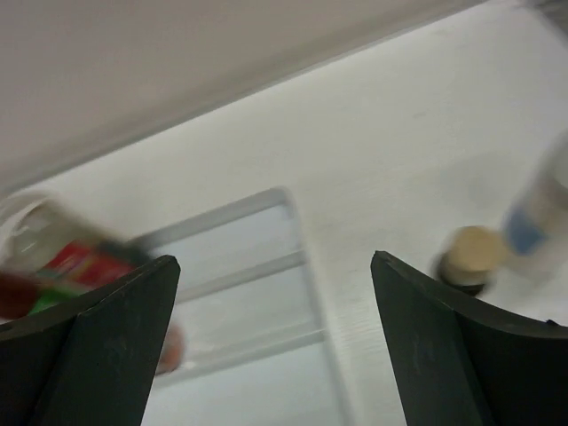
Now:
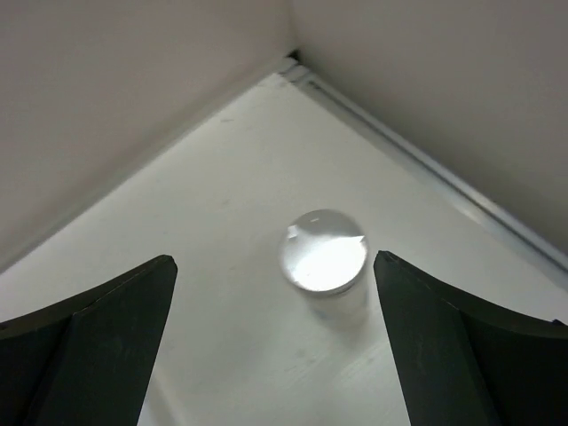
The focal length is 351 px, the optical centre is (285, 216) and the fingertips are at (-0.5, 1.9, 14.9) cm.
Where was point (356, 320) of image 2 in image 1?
[548, 269]
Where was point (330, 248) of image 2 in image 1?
out of view
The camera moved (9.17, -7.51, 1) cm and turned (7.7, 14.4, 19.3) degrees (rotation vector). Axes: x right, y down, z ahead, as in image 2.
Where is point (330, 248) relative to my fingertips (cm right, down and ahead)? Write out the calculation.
Same point in image 1: out of view, so can't triangulate
Estimated depth ≈ 22.6 cm
Right of the camera = (x - centre x) × depth / focal length = (330 - 285) × 22.6 / 351 = 2.9 cm
Down from the camera = (y - centre y) × depth / focal length = (248 - 216) × 22.6 / 351 = 2.1 cm
From the fingertips = (right, down, depth) - fingertips = (2.9, 2.1, 22.6) - (-0.5, 1.9, 14.9) = (3.4, 0.2, 7.7) cm
Between the fingers? no
